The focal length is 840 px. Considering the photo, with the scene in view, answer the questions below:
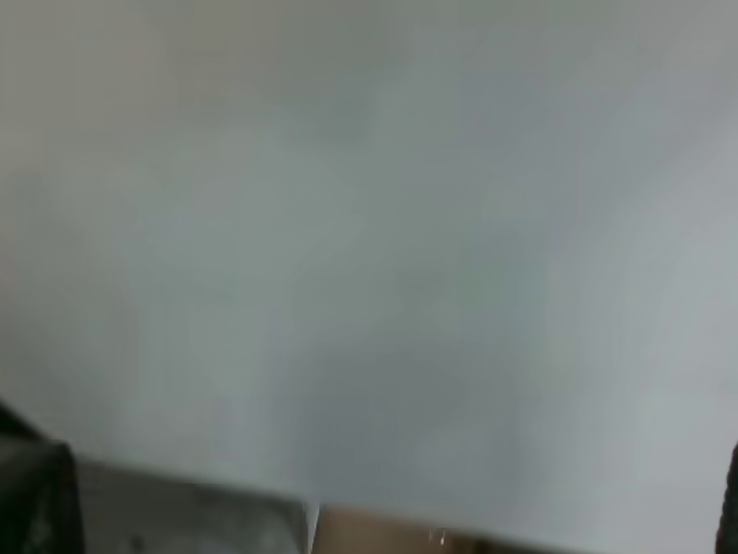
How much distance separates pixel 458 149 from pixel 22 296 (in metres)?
0.169

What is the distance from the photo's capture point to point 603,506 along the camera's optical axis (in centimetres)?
33.8

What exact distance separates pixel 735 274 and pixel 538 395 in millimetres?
84

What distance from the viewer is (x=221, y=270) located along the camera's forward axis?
0.310m

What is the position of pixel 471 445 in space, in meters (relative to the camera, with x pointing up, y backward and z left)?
(-0.066, -0.331, -0.041)

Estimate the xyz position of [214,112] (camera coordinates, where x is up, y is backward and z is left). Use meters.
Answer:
(0.057, -0.295, 0.054)

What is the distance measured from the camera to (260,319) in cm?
31.6

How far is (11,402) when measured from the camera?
32.8cm

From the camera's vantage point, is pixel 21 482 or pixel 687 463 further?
pixel 687 463

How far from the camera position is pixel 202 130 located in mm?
296

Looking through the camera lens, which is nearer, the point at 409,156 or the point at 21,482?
the point at 21,482

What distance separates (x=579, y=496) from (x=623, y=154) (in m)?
0.137

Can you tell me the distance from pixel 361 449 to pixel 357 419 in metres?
0.013

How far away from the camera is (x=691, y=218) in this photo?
303 mm

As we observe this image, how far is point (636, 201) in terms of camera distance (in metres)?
0.302

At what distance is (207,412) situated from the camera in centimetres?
32.8

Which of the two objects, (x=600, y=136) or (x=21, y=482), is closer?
(x=21, y=482)

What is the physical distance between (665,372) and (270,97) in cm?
17.9

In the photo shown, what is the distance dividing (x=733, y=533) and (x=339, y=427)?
0.217 meters

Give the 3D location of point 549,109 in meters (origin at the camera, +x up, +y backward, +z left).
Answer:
(0.058, -0.293, -0.062)

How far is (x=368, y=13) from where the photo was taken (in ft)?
0.935
